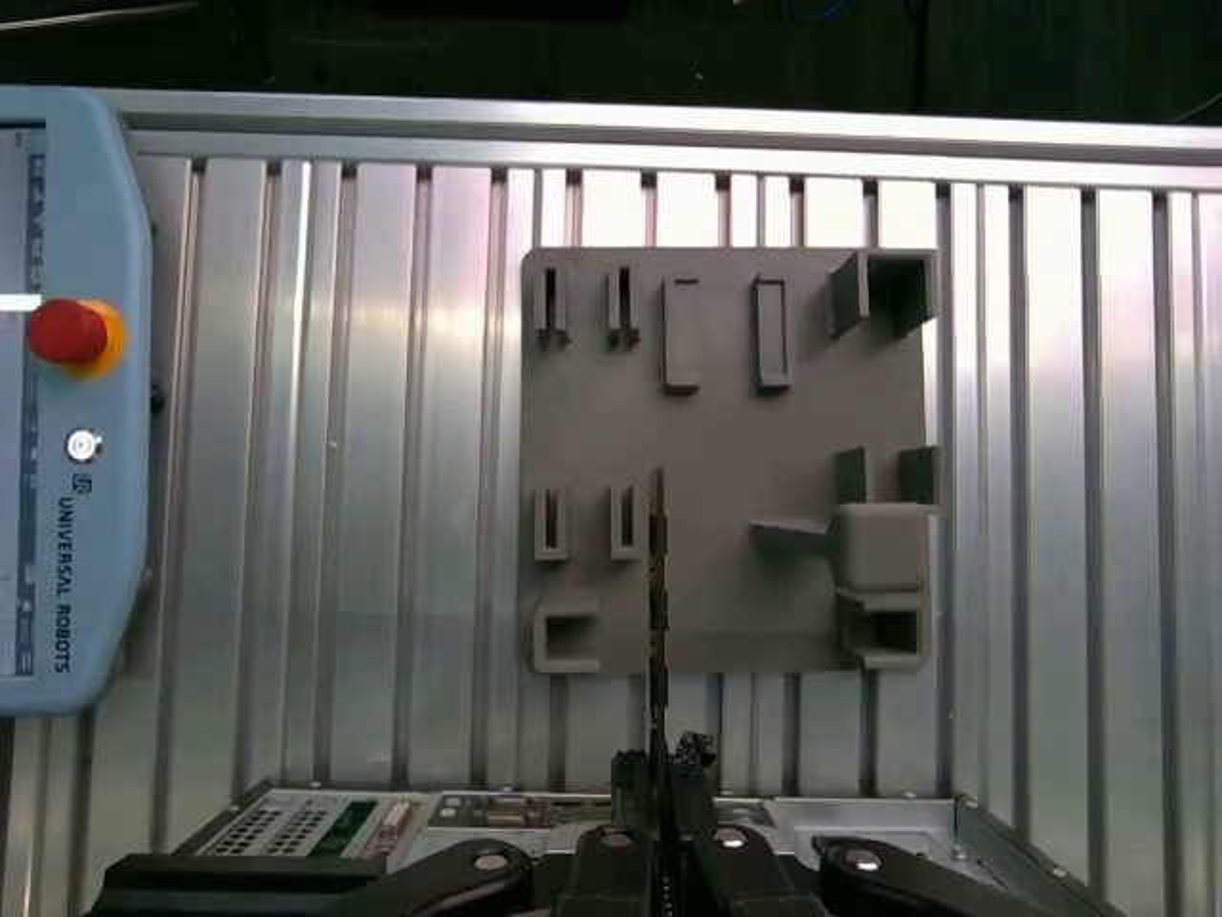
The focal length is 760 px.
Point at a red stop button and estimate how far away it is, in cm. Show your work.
Pixel: (69, 335)
Edges: (68, 300), (68, 365)
Size in the image = 365 − 300 = 65 px
Physical size ≈ 2.8 cm
Distance from the camera = focal length × physical size / size in the image = 760 × 2.8 / 65 = 32.7 cm
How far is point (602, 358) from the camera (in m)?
0.386
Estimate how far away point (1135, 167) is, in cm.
40.2
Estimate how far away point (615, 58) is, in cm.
121.8
